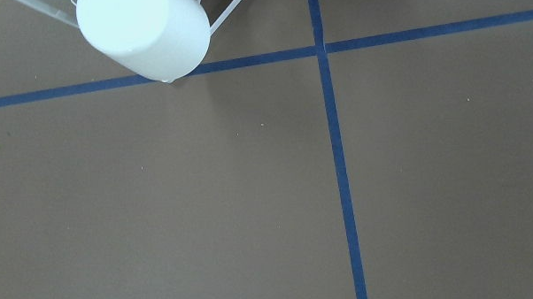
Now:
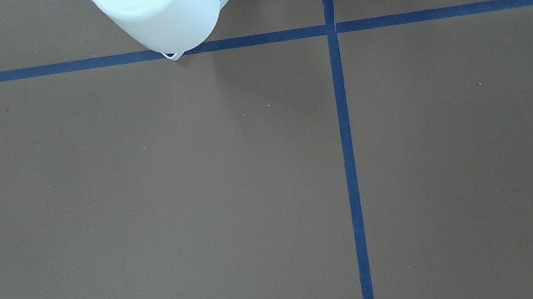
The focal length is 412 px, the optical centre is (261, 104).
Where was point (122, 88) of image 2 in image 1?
[119, 112]
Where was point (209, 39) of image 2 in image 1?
[202, 62]
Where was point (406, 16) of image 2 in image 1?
[393, 35]
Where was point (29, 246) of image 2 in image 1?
[32, 267]
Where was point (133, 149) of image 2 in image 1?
[130, 171]
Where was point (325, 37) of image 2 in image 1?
[315, 58]
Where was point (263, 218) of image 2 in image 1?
[258, 236]
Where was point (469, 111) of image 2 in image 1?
[457, 128]
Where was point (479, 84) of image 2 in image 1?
[466, 100]
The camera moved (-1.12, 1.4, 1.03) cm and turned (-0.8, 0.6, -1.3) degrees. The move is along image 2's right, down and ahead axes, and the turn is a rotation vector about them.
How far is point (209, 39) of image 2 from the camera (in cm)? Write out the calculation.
Match in image 1: (202, 62)
Lens distortion: small
Without the rotation = (202, 62) rotated by (0.8, -0.6, 1.3) degrees = (199, 55)
Disparity in y = 55 - 39 = 16 px
Pixels from centre = 55 - 104 = -49 px
Depth = (focal length × move down - pixels from centre × move ahead) / disparity = (412 × 1.4 - (-49) × 1.03) / 16 = (576.8 - (-50.47)) / 16 = 627.27 / 16 = 39.2 cm
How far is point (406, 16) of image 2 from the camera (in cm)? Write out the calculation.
Match in image 1: (393, 35)
Lens distortion: small
Without the rotation = (393, 35) rotated by (0.8, -0.6, 1.3) degrees = (390, 32)
Disparity in x = 390 - 406 = -16 px
Pixels from centre = 390 - 261 = 129 px
Depth = (focal length × move right - pixels from centre × move ahead) / disparity = (412 × (-1.12) - 129 × 1.03) / (-16) = (-461.44 - 132.87) / (-16) = -594.31 / (-16) = 37.1 cm
